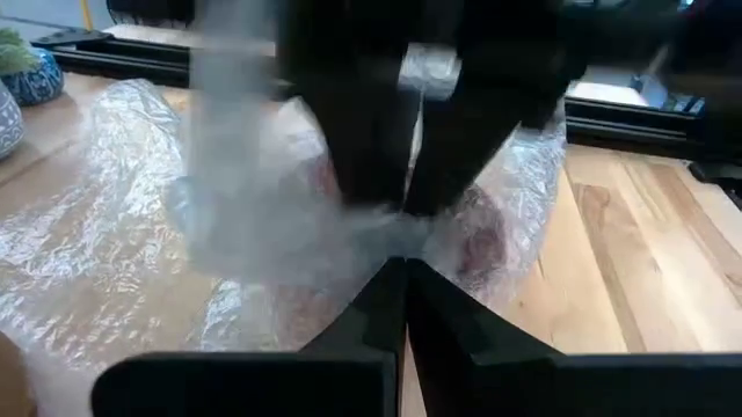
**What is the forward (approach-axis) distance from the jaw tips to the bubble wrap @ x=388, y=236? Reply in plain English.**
The approach depth from the fingertips to the bubble wrap @ x=388, y=236 is about 1.7 cm.

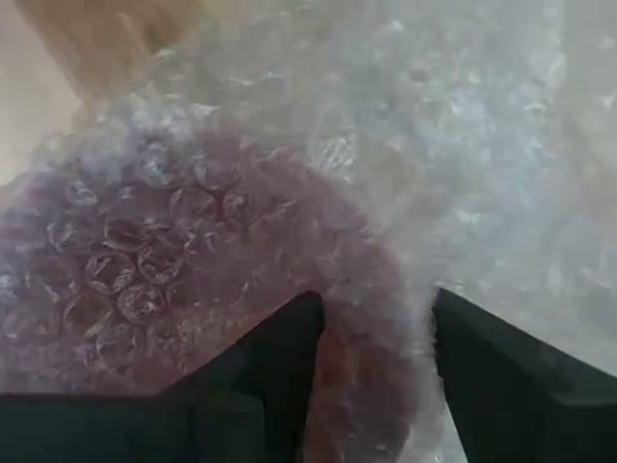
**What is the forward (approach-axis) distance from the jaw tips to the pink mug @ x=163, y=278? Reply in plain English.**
The approach depth from the fingertips to the pink mug @ x=163, y=278 is about 1.1 cm.

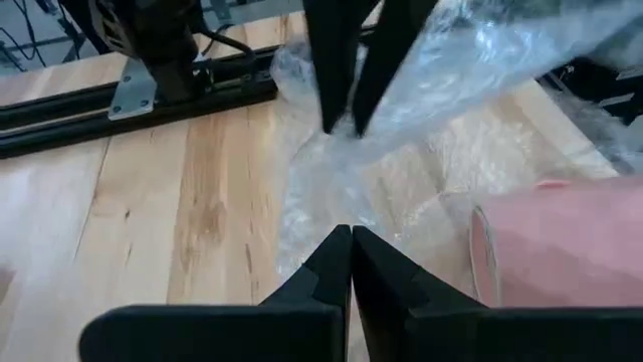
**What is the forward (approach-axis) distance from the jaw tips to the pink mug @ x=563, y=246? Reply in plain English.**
The approach depth from the fingertips to the pink mug @ x=563, y=246 is about 8.2 cm.

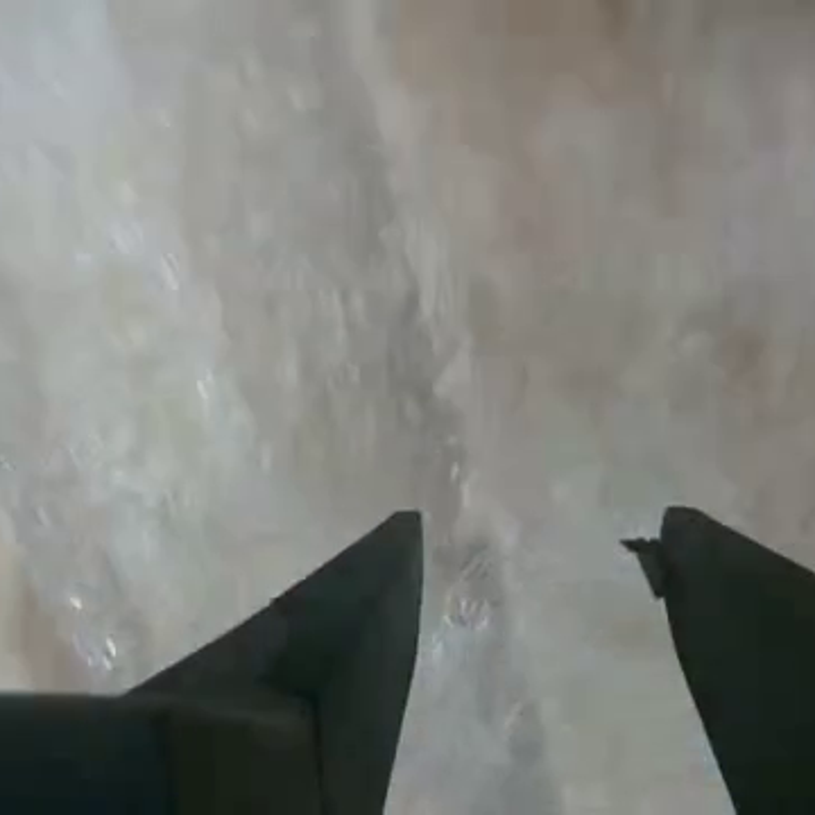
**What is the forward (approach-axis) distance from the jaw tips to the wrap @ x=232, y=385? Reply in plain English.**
The approach depth from the fingertips to the wrap @ x=232, y=385 is about 5.3 cm.

